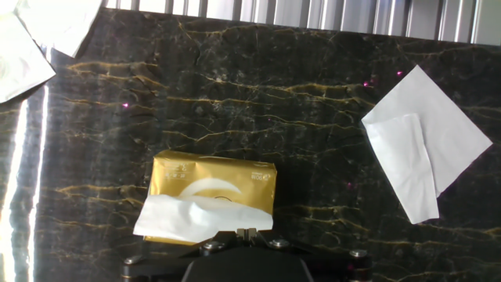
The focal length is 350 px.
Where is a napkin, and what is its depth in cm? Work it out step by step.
Position in the image: (425, 137)
Opposite edges: (376, 104), (452, 182)
Apparent size = sqrt((452 - 376)**2 + (182 - 104)**2) = 109 px
True size ~ 13.1 cm
Depth = focal length * true size / apparent size = 350 * 13.1 / 109 = 42.1 cm
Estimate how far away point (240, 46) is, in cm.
42.0
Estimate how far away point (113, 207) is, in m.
0.429
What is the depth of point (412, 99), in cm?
42.2
